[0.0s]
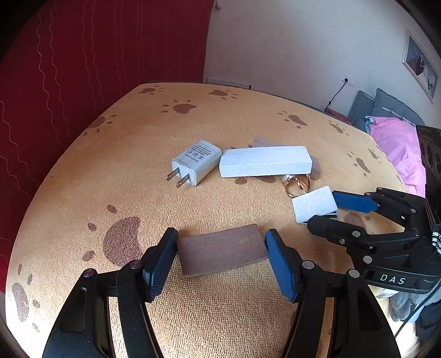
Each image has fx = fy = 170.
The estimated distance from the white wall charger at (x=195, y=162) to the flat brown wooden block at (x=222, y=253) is 82 mm.
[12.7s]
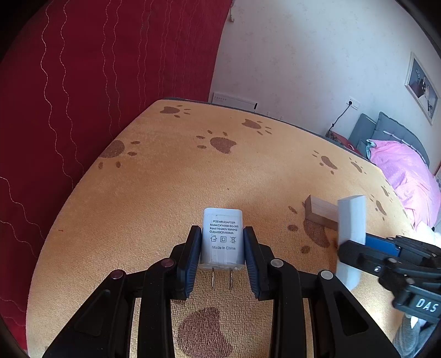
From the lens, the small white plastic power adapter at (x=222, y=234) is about 110 mm away.
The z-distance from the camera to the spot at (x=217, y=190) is 180 mm.
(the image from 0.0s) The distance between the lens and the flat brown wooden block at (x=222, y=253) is 107 mm.
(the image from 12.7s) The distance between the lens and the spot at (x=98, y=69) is 130 mm.
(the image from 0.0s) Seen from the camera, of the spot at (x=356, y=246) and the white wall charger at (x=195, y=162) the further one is the white wall charger at (x=195, y=162).
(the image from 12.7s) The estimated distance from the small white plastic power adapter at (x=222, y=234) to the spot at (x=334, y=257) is 137 mm.
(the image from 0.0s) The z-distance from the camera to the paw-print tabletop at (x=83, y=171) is 150 mm.
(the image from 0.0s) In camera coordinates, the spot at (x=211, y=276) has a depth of 109 mm.
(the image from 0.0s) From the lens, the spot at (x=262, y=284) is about 108 mm away.
